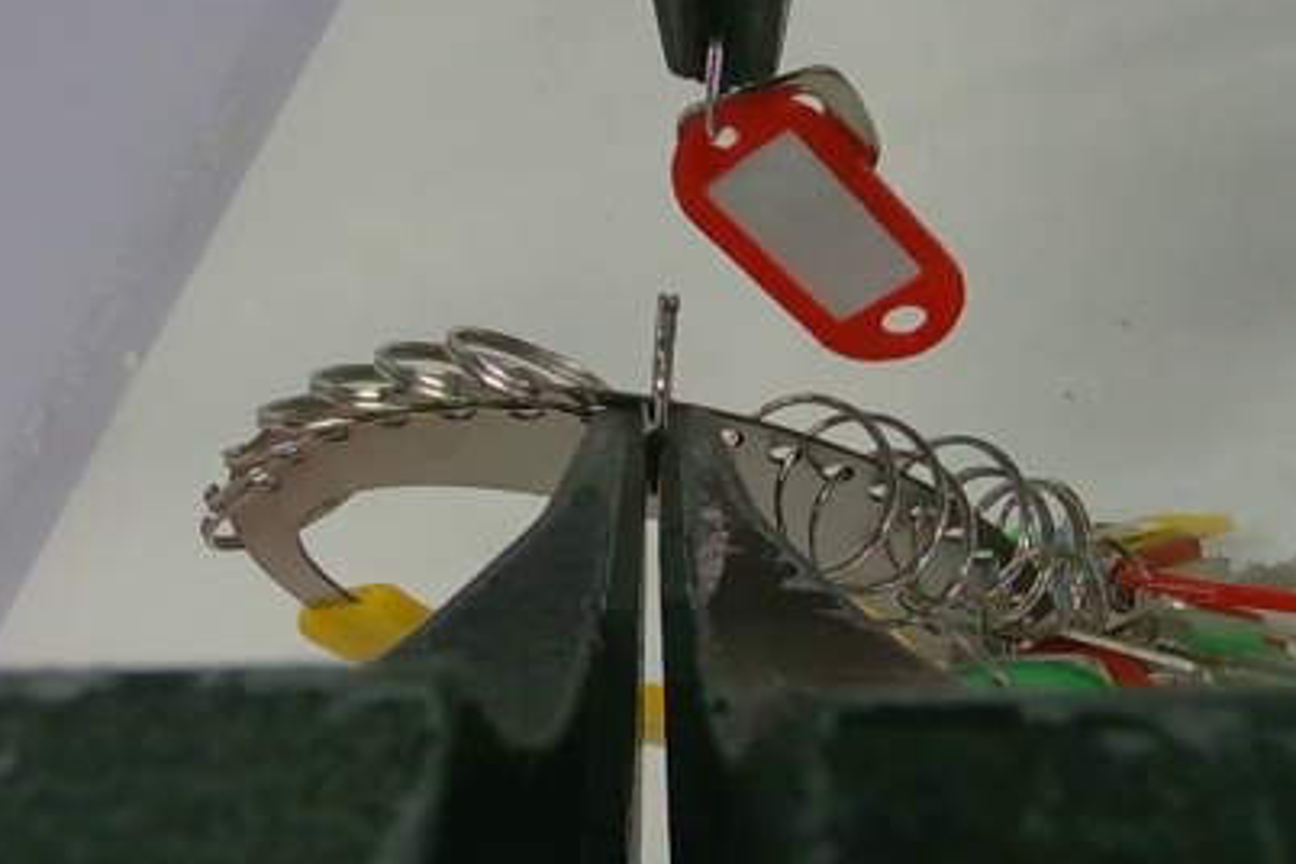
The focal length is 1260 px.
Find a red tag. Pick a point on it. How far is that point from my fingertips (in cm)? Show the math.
Where the fingertips would meet: pixel (656, 434), depth ≈ 14.9 cm
Red tag: pixel (775, 178), depth ≈ 15.4 cm
Ahead = object depth - fingertip depth = 15.4 - 14.9 = 0.5 cm
Right of the fingertips ≈ 1.4 cm
Down from the fingertips ≈ -3.0 cm
Straight-line distance = √(ahead² + right² + down²) = √(0.5² + 1.4² + (-3.0)²) = 3.3 cm
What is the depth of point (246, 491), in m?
0.157
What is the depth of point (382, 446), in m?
0.149
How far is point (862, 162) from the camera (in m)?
0.153
